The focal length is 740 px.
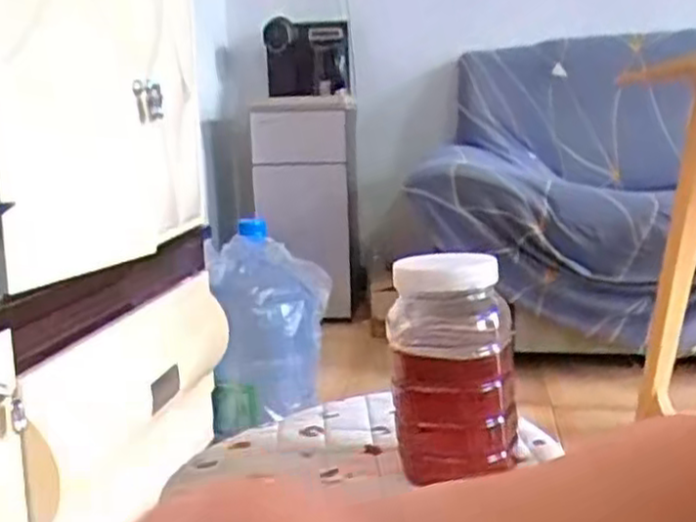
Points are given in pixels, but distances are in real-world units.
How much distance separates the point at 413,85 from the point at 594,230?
1181 mm

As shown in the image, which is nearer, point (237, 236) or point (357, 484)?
point (357, 484)

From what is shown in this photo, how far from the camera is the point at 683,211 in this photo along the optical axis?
131.2 cm

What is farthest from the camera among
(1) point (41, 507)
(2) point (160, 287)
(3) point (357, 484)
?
(2) point (160, 287)

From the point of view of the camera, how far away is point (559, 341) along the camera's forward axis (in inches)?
68.82

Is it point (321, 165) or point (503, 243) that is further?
point (321, 165)

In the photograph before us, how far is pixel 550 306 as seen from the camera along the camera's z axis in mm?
1700

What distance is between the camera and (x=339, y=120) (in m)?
2.310

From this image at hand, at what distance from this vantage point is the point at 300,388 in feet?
4.649

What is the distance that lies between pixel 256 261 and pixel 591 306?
2.667ft

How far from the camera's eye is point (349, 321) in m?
2.345

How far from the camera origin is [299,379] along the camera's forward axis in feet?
4.629

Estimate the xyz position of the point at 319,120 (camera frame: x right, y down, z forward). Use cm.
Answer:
(-8.7, -42.3, 223.8)

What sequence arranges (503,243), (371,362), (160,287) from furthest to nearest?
(371,362) → (503,243) → (160,287)

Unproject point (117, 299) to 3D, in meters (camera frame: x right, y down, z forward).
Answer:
(-0.301, 0.051, 0.972)

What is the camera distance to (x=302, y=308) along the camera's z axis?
1.379m

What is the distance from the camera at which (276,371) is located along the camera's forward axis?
138.0 cm

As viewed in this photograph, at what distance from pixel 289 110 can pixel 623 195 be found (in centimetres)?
97.4

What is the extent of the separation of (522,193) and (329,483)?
5.184 feet

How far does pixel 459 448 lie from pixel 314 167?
1953 mm

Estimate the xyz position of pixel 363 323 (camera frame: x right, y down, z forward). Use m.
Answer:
(0.049, 0.199, 2.379)

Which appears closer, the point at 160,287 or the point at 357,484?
the point at 357,484

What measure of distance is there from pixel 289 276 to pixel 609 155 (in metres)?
1.237
